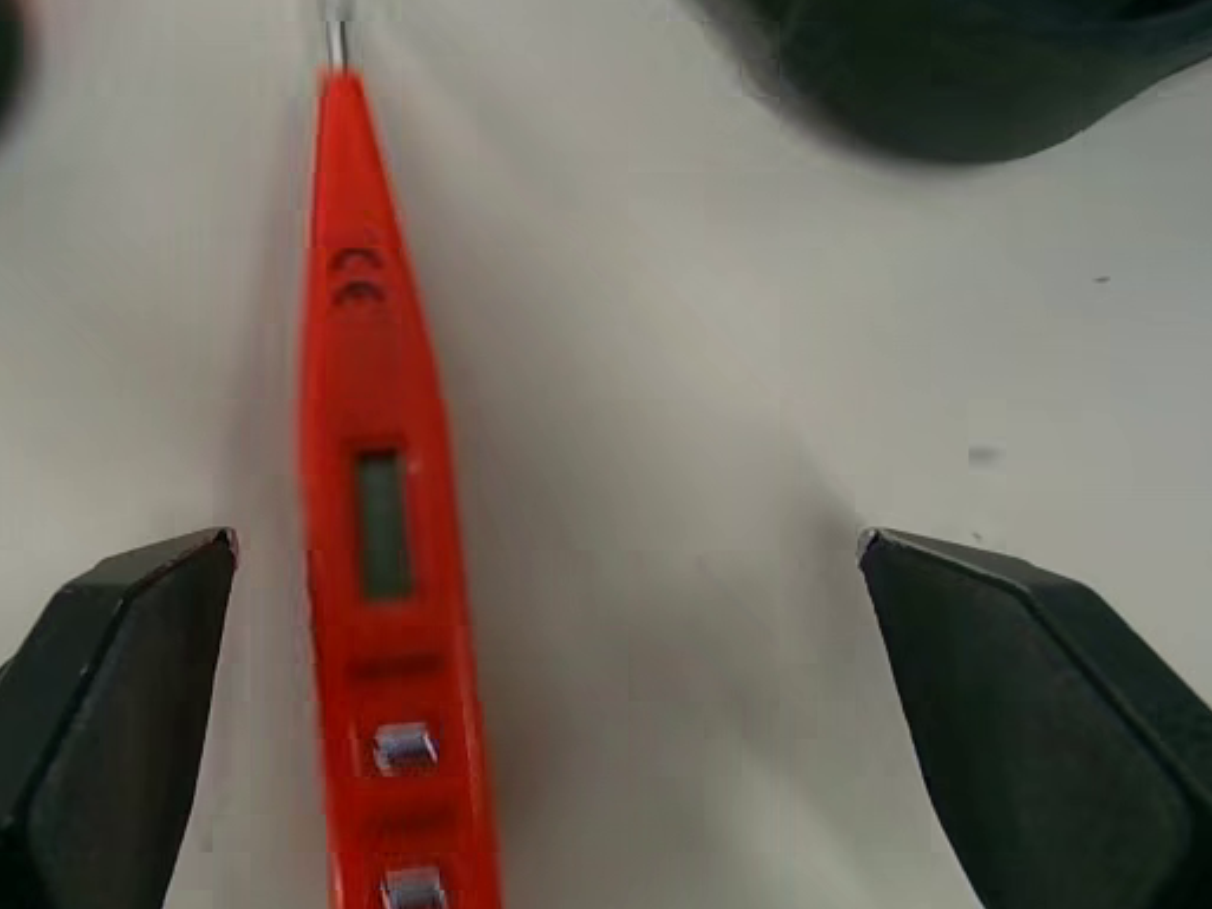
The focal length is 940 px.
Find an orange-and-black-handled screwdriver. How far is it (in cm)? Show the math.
Location: (400, 714)
Edge pixels: (302, 475), (451, 464)
Size in pixels = sqrt((451 - 302)^2 + (475 - 464)^2) = 149 px
Real size ≈ 1.6 cm
Distance from the camera = focal length * real size / size in pixels = 940 * 1.6 / 149 = 10.1 cm
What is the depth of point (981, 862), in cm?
7.9
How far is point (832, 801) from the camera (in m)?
0.104
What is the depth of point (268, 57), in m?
0.118
